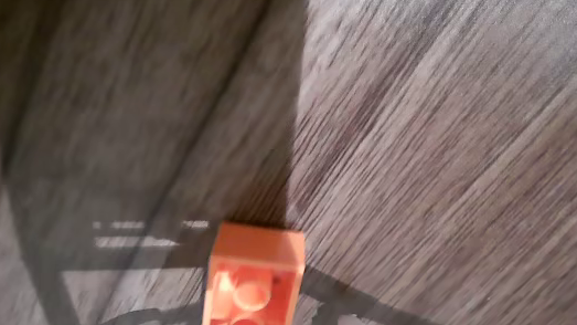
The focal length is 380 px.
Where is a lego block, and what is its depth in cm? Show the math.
Pixel: (248, 307)
Edges: (204, 302), (293, 313)
Size in pixels = sqrt((293 - 204)**2 + (313 - 302)**2) = 90 px
True size ~ 1.6 cm
Depth = focal length * true size / size in pixels = 380 * 1.6 / 90 = 6.8 cm
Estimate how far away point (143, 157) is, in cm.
6.9
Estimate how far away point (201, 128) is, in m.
0.067
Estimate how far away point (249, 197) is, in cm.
7.3
